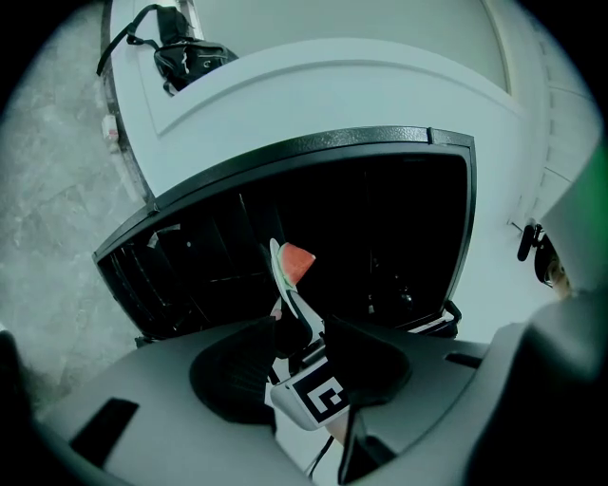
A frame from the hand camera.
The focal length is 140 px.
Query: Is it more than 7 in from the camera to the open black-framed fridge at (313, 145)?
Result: No
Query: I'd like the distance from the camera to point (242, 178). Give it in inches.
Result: The z-distance from the camera to point (242, 178) is 5.8 in.
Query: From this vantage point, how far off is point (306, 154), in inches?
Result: In camera coordinates, point (306, 154) has a depth of 5.4 in.
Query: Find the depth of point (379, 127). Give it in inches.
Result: The camera sees point (379, 127) at a depth of 4.8 in.
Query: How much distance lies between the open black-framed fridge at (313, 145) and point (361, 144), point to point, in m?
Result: Straight-line distance, the open black-framed fridge at (313, 145) to point (361, 144): 0.052 m.
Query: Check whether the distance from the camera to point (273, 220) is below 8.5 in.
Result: No
